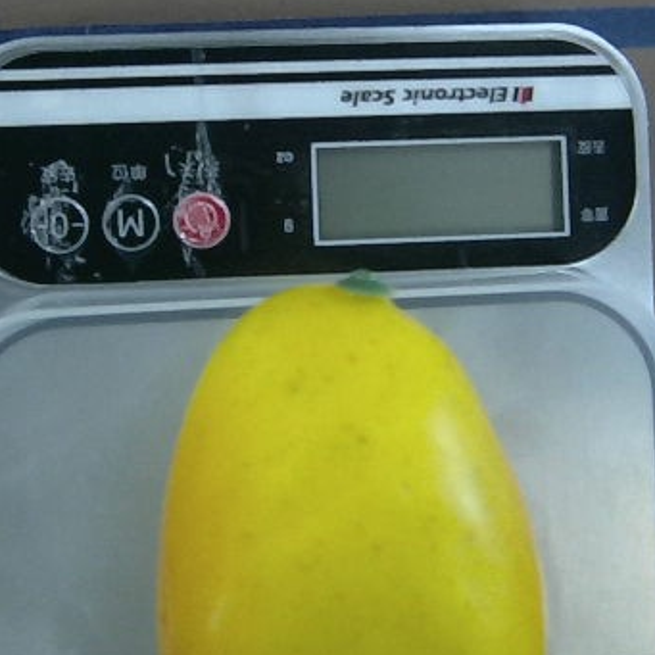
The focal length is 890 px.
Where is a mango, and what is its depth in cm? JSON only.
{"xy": [348, 521], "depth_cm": 12.9}
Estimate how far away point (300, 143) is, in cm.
18.7
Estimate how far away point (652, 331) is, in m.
0.181
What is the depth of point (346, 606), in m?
0.125
